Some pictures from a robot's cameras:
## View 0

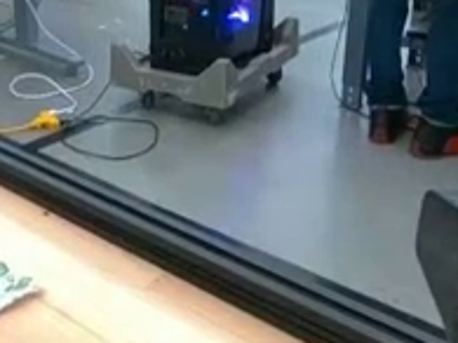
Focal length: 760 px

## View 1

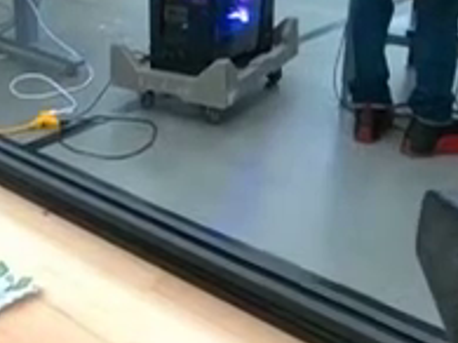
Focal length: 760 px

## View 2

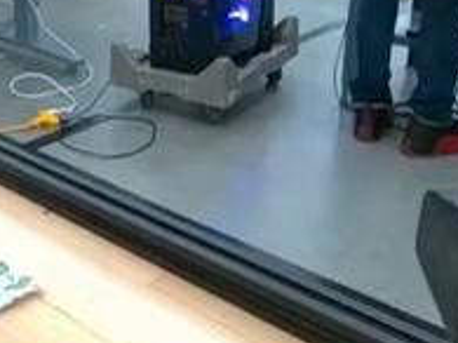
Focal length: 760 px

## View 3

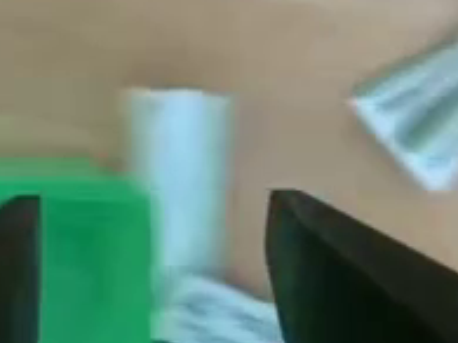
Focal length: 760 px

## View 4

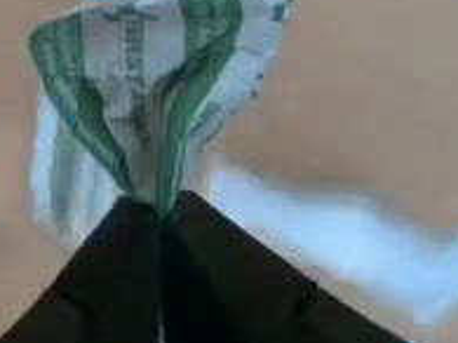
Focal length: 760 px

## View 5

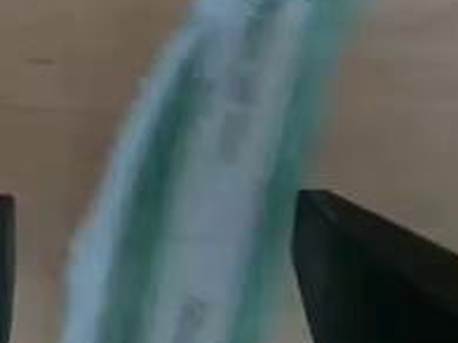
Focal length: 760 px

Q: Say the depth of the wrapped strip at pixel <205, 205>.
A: 12 cm.
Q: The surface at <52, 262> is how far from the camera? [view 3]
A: 23 cm.
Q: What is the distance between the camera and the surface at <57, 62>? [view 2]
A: 271 cm.
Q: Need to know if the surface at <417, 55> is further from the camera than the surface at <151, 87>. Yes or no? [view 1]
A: No.
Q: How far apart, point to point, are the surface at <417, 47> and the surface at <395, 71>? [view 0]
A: 10 cm.
